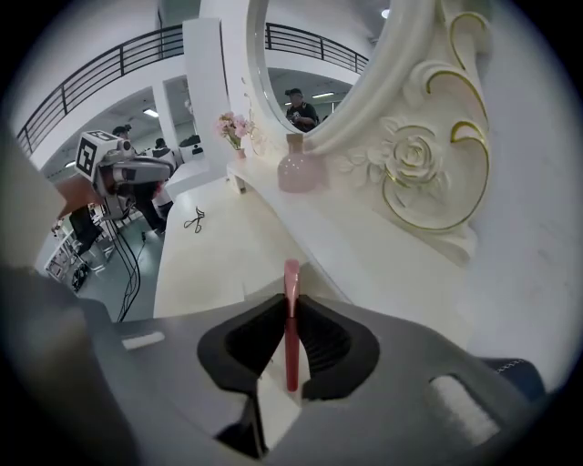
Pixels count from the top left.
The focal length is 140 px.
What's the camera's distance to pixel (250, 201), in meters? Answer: 0.431 meters.
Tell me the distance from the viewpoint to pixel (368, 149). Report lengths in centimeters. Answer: 16.0 centimeters.
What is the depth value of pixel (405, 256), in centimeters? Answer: 12.9 centimeters.
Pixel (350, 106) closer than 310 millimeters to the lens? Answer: Yes.
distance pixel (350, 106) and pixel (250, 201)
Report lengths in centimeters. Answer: 36.6 centimeters.
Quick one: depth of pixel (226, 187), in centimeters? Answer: 54.7 centimeters.
